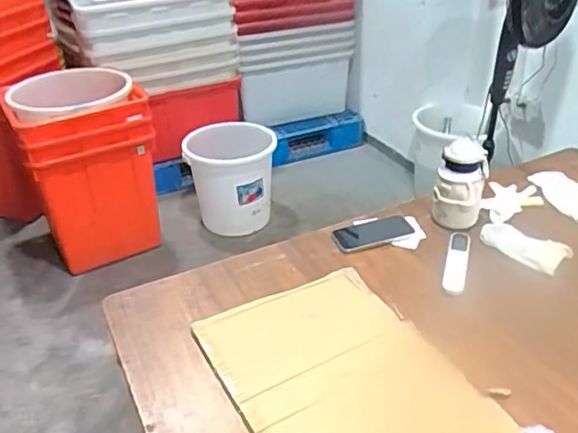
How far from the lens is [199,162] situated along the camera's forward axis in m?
2.55

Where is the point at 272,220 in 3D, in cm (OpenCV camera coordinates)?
(-8.2, 2.0, 286.8)

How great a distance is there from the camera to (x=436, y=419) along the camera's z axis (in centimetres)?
77.6

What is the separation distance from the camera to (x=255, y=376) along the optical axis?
2.746ft

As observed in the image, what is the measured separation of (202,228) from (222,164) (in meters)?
0.40

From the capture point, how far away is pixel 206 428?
0.78 m

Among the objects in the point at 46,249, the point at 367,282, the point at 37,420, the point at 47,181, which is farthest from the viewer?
the point at 46,249

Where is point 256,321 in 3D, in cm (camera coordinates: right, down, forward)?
(-5.3, 17.2, 94.3)

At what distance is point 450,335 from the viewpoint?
38.41 inches

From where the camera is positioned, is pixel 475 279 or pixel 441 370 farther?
pixel 475 279

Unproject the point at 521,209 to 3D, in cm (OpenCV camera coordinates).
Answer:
(58.1, -1.7, 143.7)

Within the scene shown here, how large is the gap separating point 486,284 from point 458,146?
0.34 meters

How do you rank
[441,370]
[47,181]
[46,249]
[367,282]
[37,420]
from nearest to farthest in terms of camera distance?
[441,370] → [367,282] → [37,420] → [47,181] → [46,249]

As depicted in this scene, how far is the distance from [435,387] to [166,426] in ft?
1.26

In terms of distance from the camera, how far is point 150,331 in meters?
0.94

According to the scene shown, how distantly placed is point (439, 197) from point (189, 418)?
77.3 centimetres

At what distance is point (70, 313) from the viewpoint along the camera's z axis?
1993mm

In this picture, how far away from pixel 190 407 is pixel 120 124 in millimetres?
1742

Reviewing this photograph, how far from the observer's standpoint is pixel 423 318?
3.364 ft

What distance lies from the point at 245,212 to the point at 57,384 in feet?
4.10

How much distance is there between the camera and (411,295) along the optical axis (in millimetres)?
1096

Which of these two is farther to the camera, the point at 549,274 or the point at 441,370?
the point at 549,274
